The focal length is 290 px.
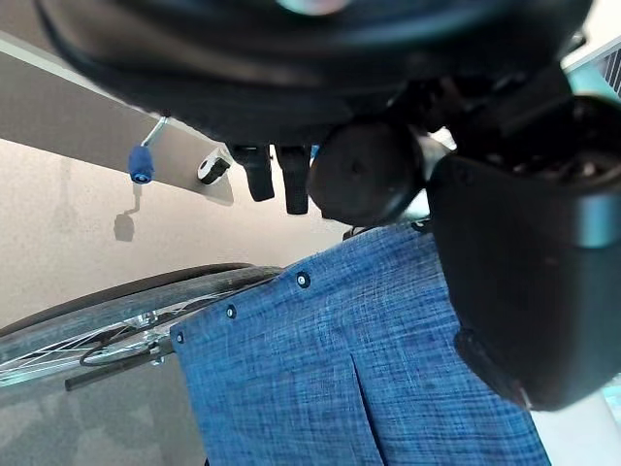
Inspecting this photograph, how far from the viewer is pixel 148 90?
0.147 ft

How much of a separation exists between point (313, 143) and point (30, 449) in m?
0.650

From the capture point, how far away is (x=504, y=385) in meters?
0.071

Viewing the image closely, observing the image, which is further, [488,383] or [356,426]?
[356,426]

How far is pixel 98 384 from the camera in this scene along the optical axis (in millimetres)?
530

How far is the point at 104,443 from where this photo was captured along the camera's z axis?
499 mm

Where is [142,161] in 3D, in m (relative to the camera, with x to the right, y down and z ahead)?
(-0.307, -0.139, 0.498)

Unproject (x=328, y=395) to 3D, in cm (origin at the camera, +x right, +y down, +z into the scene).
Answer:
(0.3, 12.2, 23.9)

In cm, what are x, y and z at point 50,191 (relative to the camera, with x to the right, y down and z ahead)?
(-55.7, -10.7, 59.8)

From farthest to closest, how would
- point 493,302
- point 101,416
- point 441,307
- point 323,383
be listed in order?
1. point 101,416
2. point 323,383
3. point 441,307
4. point 493,302

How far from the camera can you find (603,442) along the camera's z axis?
14.8 cm

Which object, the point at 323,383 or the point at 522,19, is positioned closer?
the point at 522,19

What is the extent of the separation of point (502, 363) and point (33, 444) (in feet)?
2.171

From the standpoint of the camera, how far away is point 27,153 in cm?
59.3

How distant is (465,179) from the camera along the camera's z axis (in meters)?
0.062

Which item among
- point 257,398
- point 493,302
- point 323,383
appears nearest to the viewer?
point 493,302

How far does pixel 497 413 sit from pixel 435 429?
41 millimetres

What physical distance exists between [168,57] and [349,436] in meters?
0.255

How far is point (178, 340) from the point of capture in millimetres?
393

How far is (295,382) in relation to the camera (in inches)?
10.33

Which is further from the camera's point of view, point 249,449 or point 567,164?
point 249,449

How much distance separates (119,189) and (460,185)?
84.8 cm

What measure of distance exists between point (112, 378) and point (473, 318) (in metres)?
0.683
